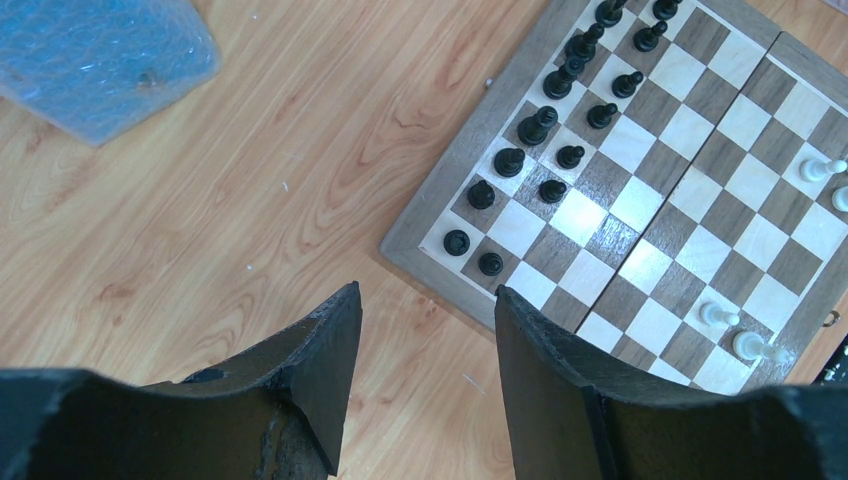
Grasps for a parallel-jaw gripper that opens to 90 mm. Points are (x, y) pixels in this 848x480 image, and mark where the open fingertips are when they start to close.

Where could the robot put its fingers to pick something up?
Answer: [[501, 120], [568, 135]]

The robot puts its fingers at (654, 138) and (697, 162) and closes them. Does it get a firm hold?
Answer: No

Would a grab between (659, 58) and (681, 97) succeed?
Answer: No

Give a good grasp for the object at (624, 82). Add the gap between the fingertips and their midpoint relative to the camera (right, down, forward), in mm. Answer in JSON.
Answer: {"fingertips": [[611, 68], [636, 105]], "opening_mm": 30, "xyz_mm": [129, -106, 290]}

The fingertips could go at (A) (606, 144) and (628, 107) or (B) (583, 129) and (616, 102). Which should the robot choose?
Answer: B

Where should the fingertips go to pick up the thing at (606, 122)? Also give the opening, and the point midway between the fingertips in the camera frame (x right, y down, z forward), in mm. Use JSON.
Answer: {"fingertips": [[575, 106], [627, 132]], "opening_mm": 39, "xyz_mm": [114, -84, 289]}

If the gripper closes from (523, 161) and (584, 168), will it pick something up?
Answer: No

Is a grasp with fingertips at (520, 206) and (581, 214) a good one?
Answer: No

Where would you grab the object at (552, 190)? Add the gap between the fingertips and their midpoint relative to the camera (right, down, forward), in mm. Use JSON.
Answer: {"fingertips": [[530, 187], [573, 197]], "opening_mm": 30, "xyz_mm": [81, -35, 290]}

